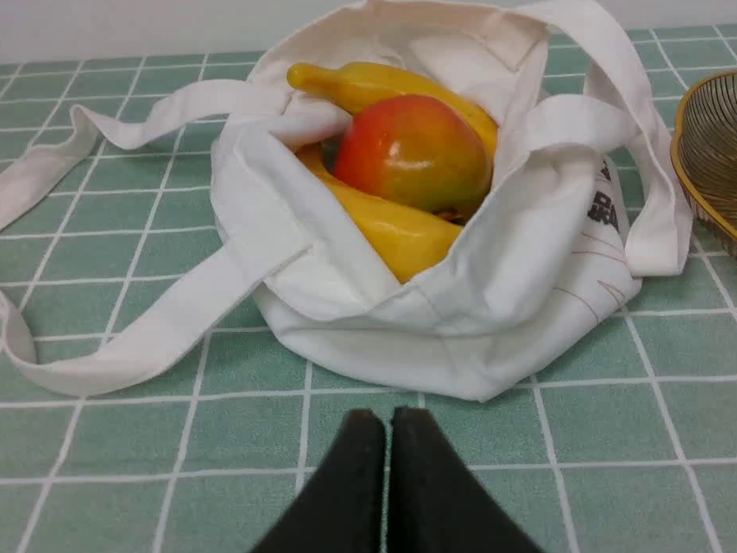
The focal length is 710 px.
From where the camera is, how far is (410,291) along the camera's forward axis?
0.247 m

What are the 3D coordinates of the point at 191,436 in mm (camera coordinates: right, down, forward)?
(-71, 64, 287)

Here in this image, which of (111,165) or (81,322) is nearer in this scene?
(81,322)

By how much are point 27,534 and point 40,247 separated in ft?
0.568

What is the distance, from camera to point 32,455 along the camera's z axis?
0.285 meters

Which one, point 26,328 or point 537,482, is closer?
point 537,482

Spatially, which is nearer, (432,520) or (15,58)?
(432,520)

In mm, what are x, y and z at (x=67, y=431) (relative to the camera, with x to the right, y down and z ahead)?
(-122, 63, 292)

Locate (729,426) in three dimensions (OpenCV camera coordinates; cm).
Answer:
(14.0, 5.8, 27.7)

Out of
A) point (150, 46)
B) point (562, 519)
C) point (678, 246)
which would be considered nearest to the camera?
point (562, 519)

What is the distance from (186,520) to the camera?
259 millimetres

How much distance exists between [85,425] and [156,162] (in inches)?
7.69

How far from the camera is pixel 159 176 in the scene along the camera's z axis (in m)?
0.428

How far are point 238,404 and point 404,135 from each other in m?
0.135

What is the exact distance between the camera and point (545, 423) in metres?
0.282

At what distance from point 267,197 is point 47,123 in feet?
0.921

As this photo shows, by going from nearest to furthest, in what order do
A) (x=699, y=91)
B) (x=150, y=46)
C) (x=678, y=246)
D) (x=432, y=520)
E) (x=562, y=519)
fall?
(x=432, y=520) < (x=562, y=519) < (x=678, y=246) < (x=699, y=91) < (x=150, y=46)

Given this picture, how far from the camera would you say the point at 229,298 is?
0.287 metres

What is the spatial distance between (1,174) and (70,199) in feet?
0.147

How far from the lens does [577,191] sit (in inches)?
11.34

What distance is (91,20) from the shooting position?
55.6 cm

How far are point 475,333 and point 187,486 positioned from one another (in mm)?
122

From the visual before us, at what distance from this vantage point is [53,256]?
1.242ft
